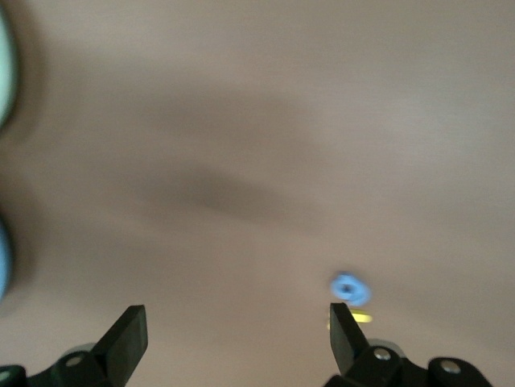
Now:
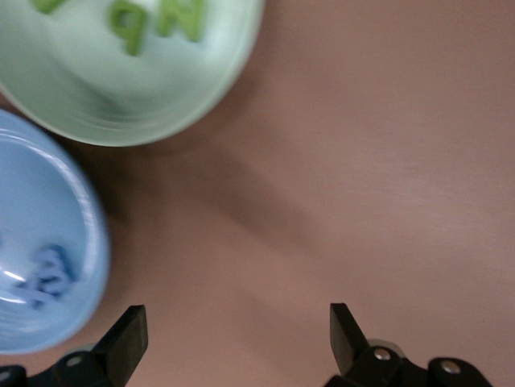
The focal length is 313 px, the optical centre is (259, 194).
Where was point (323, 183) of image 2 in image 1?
[114, 132]
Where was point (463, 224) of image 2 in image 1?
[218, 127]
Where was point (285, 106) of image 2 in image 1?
[67, 87]
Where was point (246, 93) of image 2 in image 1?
[40, 88]
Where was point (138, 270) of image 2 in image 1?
[33, 238]
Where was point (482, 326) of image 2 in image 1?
[269, 200]
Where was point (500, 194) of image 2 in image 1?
[231, 95]
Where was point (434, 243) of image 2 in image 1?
[205, 149]
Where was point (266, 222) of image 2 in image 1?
[93, 174]
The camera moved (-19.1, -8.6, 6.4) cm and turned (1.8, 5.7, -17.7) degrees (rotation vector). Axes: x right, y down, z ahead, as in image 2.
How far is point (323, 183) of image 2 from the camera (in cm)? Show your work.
In image 1: (114, 132)
Lens distortion: small
Without the rotation = (114, 132) rotated by (-1.8, -5.7, 17.7) degrees = (102, 92)
Disparity in x = 102 − 323 = -221 px
Pixels from centre = 102 − 259 = -157 px
Depth = (focal length × move right − pixels from centre × move ahead) / disparity = (313 × (-19.1) − (-157) × 6.4) / (-221) = (-5978.3 − (-1004.8)) / (-221) = -4973.5 / (-221) = 22.5 cm
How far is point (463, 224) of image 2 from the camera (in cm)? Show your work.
In image 1: (218, 127)
Lens distortion: small
Without the rotation = (218, 127) rotated by (-1.8, -5.7, 17.7) degrees = (208, 122)
Disparity in x = 208 − 463 = -255 px
Pixels from centre = 208 − 259 = -51 px
Depth = (focal length × move right − pixels from centre × move ahead) / disparity = (313 × (-19.1) − (-51) × 6.4) / (-255) = (-5978.3 − (-326.4)) / (-255) = -5651.9 / (-255) = 22.2 cm
